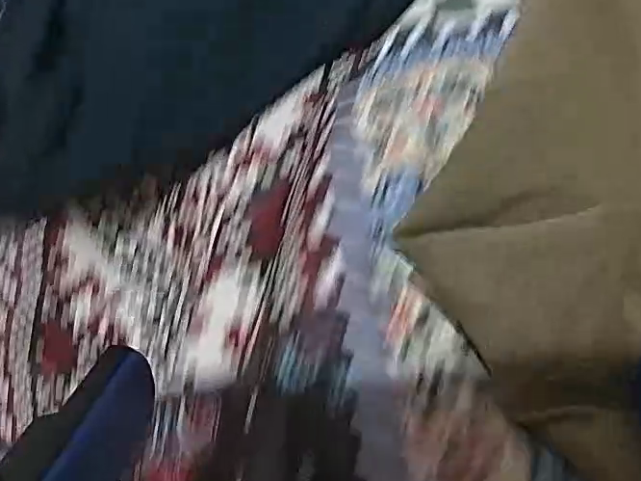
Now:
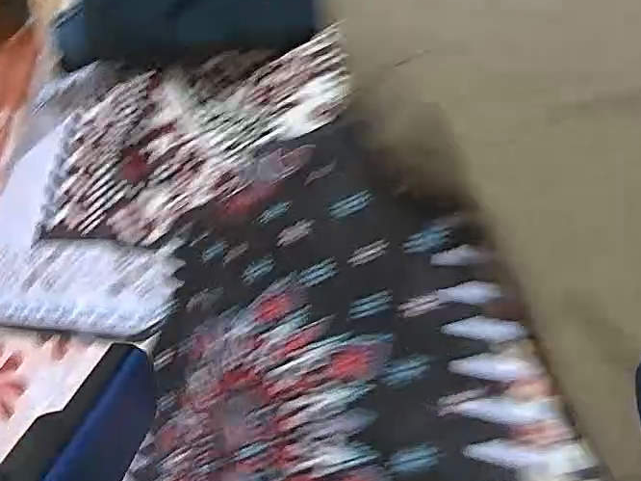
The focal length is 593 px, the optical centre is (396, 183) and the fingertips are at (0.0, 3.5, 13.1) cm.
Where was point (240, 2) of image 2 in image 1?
[132, 114]
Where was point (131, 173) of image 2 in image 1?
[55, 354]
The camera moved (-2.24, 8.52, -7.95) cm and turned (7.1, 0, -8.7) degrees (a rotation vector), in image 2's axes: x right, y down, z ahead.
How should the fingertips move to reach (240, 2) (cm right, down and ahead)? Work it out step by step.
In image 1: (132, 114)
Lens distortion: large, but it mostly cancels out here
Without the rotation = (132, 114) rotated by (-7.1, 0, 8.7) degrees = (143, 149)
Disparity in y = 149 - 2 = 147 px
Pixels from centre = 149 - 183 = -34 px
Depth = (focal length * move down - pixels from centre * move ahead) / disparity = (593 * 8.52 - (-34) * (-7.95)) / 147 = (5052.36 - 270.3) / 147 = 4782.06 / 147 = 32.5 cm
Right of the camera ~ -9.1 cm
Down from the camera ~ -10.5 cm
From the fingertips = (right, down, depth) - fingertips = (-9.1, -10.5, 32.5) - (0.0, 3.5, 13.1) = (-9.1, -14.0, 19.4) cm
Would closing now pinch that exact spot? no
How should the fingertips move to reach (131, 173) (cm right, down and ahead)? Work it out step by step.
In image 1: (55, 354)
Lens distortion: too large to triangulate
Estimated depth ~ 28.9 cm
Right of the camera ~ -13.9 cm
Down from the camera ~ -0.5 cm
From the fingertips = (right, down, depth) - fingertips = (-13.9, -0.5, 28.9) - (0.0, 3.5, 13.1) = (-13.9, -4.0, 15.8) cm
Would closing now pinch that exact spot? no
